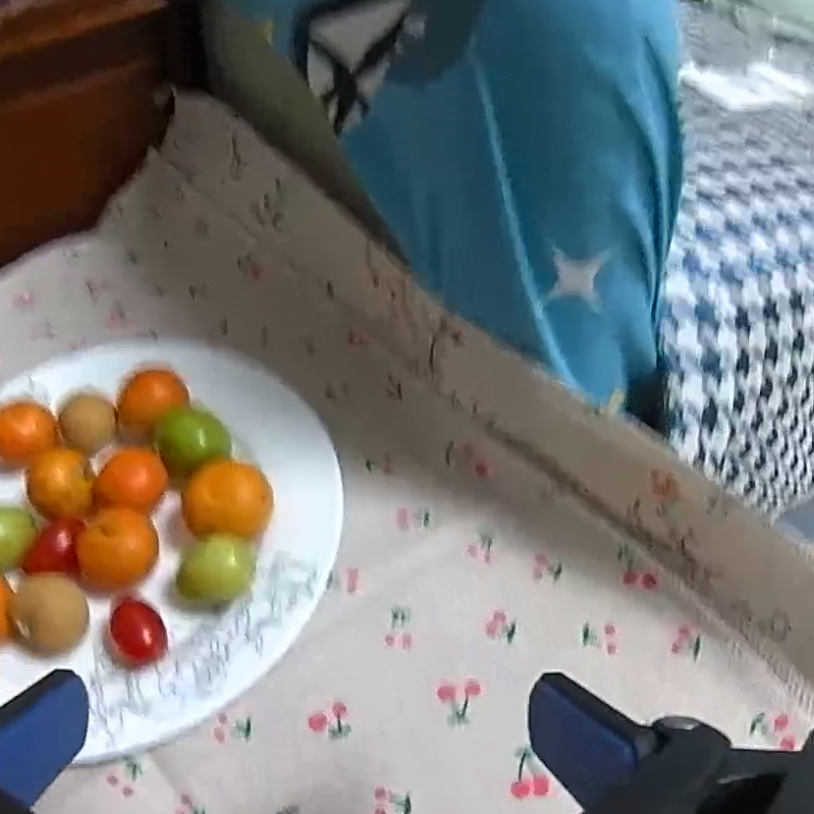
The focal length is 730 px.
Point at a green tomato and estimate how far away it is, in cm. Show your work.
Pixel: (216, 572)
Opposite edges: (182, 562), (252, 576)
Apparent span = √((252 − 182)² + (576 − 562)²) = 71 px
True span ≈ 2.5 cm
Depth = focal length × true span / apparent span = 730 × 2.5 / 71 = 25.7 cm
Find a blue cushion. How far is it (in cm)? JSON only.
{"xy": [477, 9], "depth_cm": 16.3}
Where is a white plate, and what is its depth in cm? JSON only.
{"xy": [221, 652], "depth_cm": 24.9}
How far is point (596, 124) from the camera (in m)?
0.171
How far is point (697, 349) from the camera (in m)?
0.269
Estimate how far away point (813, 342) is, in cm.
31.5
